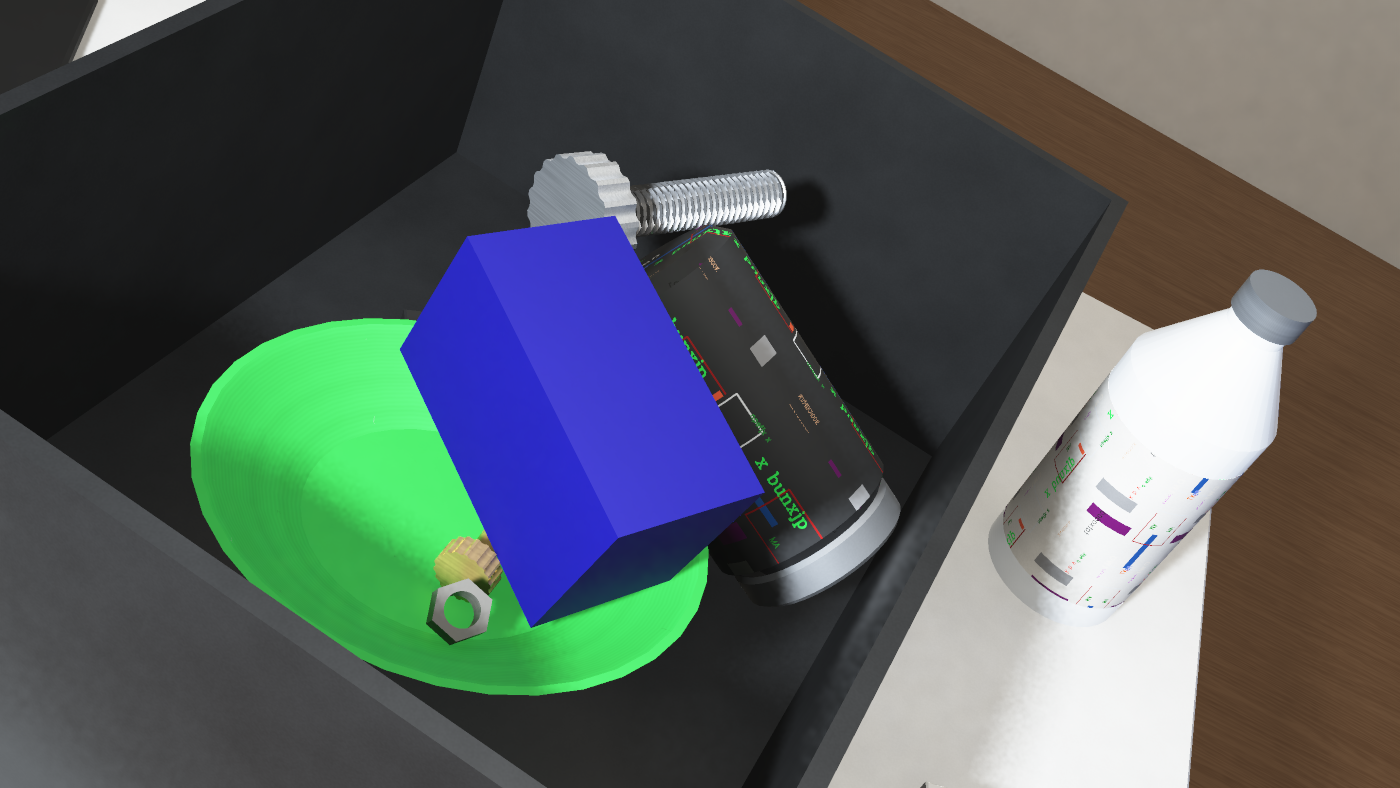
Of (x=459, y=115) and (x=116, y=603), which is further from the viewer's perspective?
(x=459, y=115)

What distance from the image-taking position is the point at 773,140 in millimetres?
675

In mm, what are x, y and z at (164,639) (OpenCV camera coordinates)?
(-131, 60, 362)

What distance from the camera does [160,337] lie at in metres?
0.59

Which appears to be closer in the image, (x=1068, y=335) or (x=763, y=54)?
(x=763, y=54)

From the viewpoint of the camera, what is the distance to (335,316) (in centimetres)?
64.9

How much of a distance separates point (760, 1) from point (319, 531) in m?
0.32

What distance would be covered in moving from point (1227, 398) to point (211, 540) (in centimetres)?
40.0

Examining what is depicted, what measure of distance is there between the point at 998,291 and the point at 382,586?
1.107ft

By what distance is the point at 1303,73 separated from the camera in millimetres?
2817

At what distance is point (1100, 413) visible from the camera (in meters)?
0.63

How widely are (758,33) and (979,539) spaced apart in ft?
0.84

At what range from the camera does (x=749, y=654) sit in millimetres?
602

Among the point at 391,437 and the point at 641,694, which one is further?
the point at 641,694

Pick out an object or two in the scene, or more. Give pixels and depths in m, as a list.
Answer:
- bottle (1149, 455): 0.614 m
- nut (474, 599): 0.427 m

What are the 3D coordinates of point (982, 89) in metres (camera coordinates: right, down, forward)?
(0.542, -0.585, 2.840)

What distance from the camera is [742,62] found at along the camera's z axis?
661 mm

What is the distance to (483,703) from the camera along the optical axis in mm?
542
